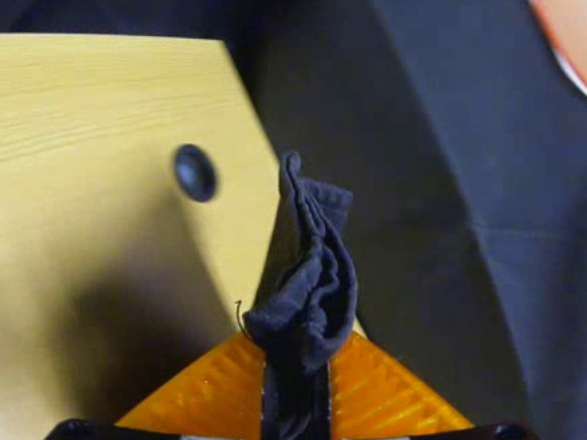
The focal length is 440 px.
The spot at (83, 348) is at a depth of 0.221 meters.
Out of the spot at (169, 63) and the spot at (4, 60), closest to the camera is the spot at (4, 60).
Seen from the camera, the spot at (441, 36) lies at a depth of 0.350 meters.
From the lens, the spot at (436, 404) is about 0.087 meters away.
